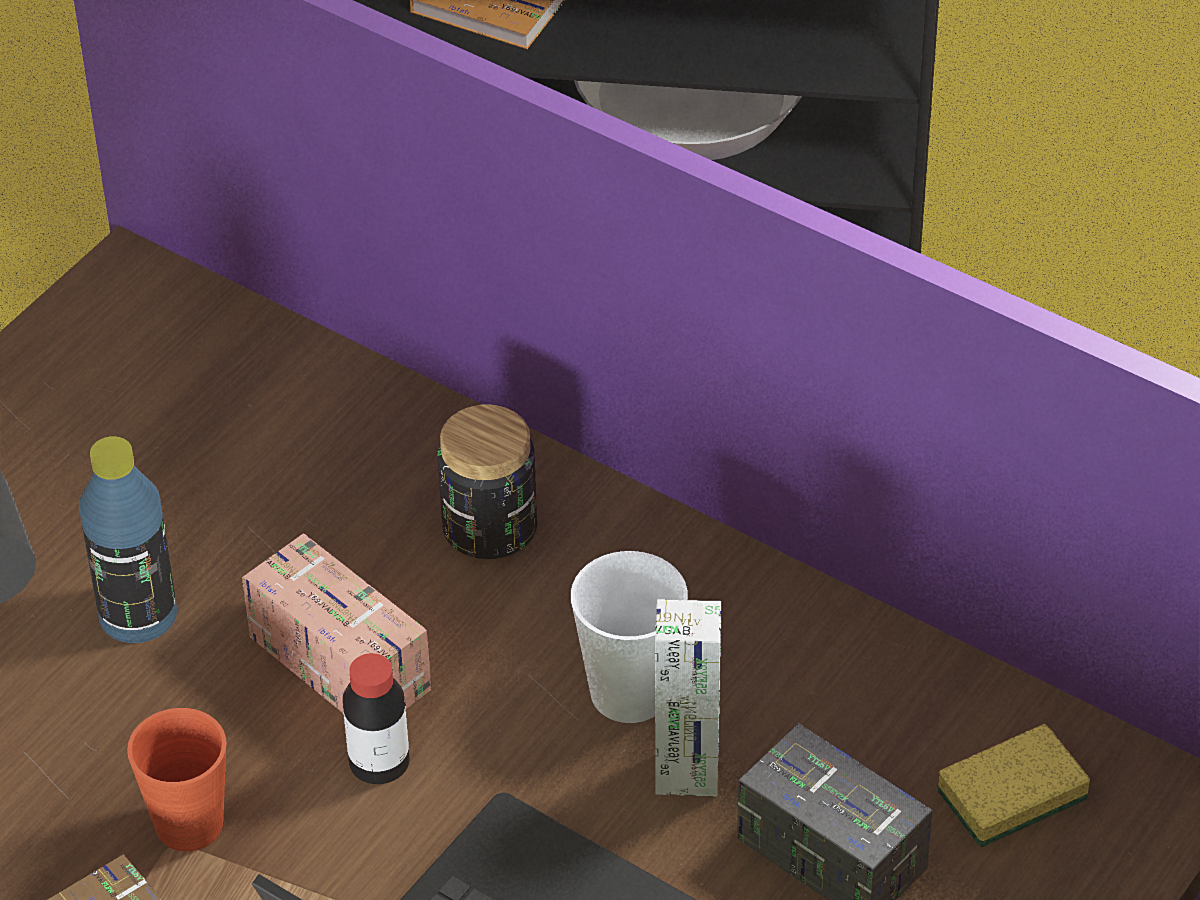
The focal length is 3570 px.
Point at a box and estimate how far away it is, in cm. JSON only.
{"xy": [687, 697], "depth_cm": 246.1}
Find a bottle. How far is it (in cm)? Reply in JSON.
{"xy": [375, 721], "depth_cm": 250.2}
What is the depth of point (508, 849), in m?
2.498
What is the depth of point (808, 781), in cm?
246.5
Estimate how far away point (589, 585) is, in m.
2.556
